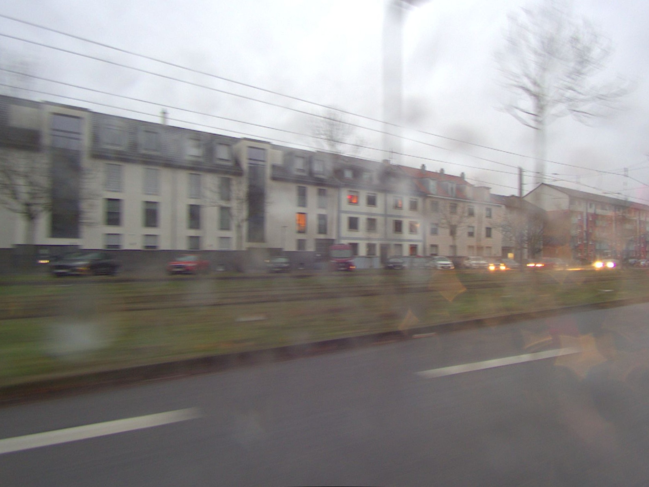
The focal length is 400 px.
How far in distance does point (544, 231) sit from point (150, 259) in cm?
3257

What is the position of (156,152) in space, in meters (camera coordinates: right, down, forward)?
(-14.79, -7.72, 35.84)

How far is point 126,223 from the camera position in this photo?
34581mm

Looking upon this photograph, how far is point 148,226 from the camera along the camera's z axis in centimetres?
3554

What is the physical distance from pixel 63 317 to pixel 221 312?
259 centimetres

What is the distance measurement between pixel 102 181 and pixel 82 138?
3.45 meters

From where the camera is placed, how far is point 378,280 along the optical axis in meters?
18.0

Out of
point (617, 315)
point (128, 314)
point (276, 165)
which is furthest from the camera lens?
point (276, 165)

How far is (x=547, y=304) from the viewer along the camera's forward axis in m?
9.90

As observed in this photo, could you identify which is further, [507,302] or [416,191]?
[416,191]

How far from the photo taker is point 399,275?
69.1 feet

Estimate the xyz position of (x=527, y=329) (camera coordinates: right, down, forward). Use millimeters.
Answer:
(3860, 1566, 7458)

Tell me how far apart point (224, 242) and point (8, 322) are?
109ft

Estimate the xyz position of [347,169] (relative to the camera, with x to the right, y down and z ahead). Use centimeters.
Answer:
(281, -876, 4919)

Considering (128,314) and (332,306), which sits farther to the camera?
(332,306)

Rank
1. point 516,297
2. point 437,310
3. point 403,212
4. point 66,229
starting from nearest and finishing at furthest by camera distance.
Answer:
point 437,310 → point 516,297 → point 66,229 → point 403,212

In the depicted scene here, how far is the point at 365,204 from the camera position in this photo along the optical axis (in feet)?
162

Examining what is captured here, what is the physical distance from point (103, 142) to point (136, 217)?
252 inches

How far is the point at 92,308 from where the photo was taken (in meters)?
8.31

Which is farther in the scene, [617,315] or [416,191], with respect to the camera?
[416,191]

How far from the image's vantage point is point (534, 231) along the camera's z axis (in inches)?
458

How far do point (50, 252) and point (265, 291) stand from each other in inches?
1095

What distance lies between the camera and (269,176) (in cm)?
4204
